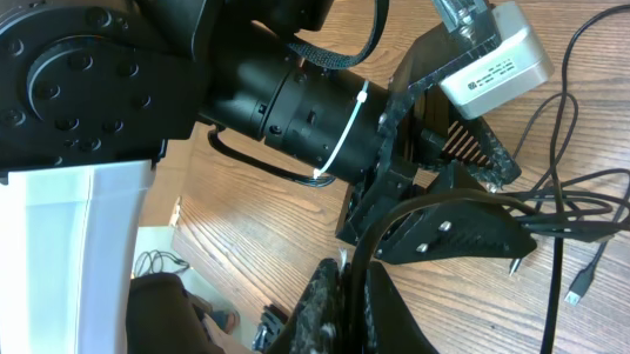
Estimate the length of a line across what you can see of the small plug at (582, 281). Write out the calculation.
Actual size ≈ 4.7 cm
Edge pixels: (570, 302), (592, 266)
Size in pixels = √((592 − 570)² + (302 − 266)²) = 42 px
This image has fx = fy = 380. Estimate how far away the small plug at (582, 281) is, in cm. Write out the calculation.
Depth = focal length × actual size ÷ size in pixels = 380 × 4.7 ÷ 42 = 42.5 cm
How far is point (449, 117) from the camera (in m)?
0.23
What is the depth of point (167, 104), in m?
0.16
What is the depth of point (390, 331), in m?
0.06
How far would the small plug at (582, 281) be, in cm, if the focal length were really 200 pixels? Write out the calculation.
Depth = focal length × actual size ÷ size in pixels = 200 × 4.7 ÷ 42 = 22.4 cm
